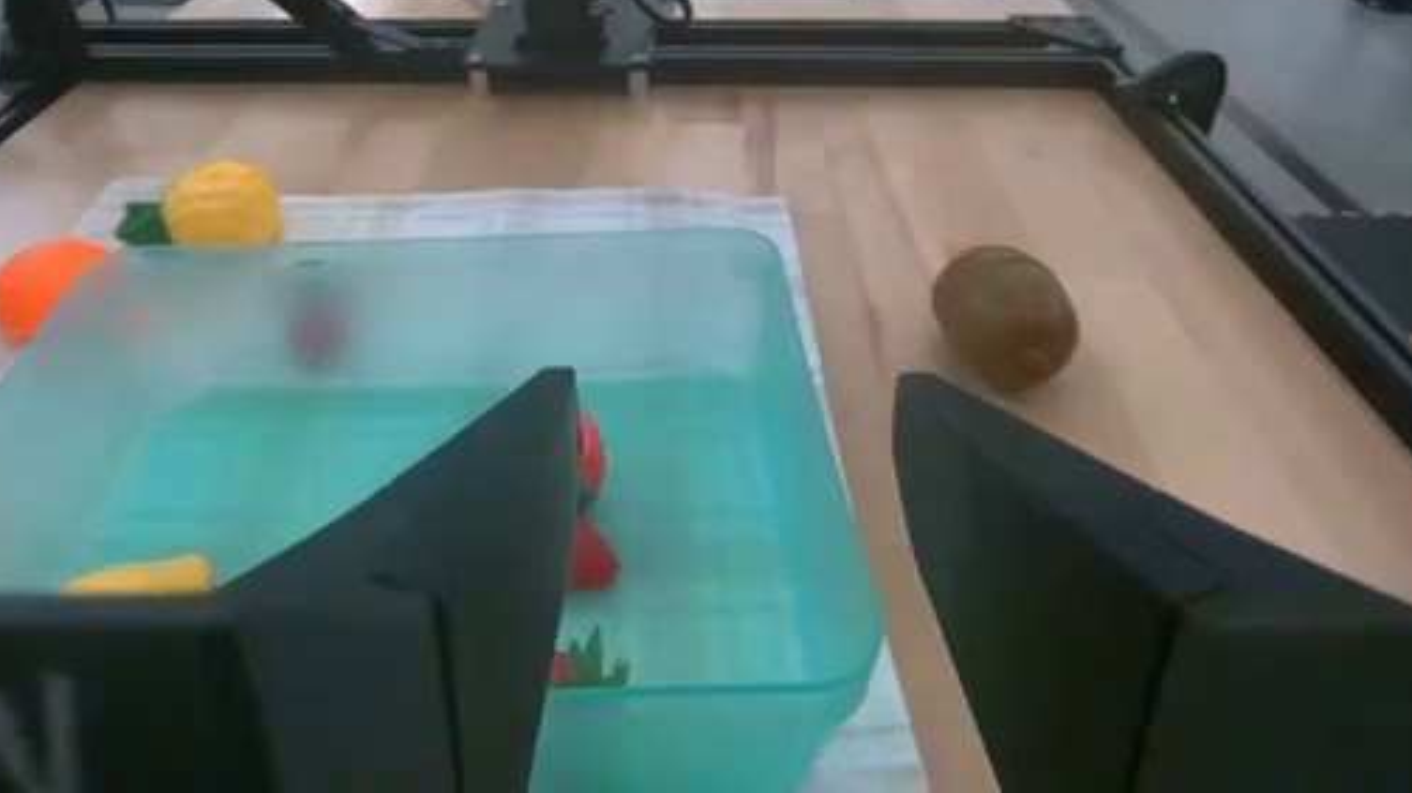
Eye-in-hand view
1. Is it false that the lemon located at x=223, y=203 is closer to the camera than the strawberry located at x=603, y=566?
a) yes
b) no
a) yes
2. To drag the brown kiwi away from the strawberry located at x=603, y=566, should I pull it rightward in the picture?
a) yes
b) no
a) yes
3. A lid slides in horizontally and hides the lemon only after hiding the strawberry located at x=603, y=566. From which side of the image does it enter: left or right?
a) right
b) left
a) right
4. Looking through the camera, which side of the orange located at x=35, y=276 does the brown kiwi not sit on, right or left?
a) right
b) left
b) left
5. Dragging both straight at the camera, does the strawberry located at x=603, y=566 reach it after the lemon?
a) no
b) yes
a) no
6. The lemon would end up on which side, right or left, if the picture were turned through 180°?
a) left
b) right
b) right
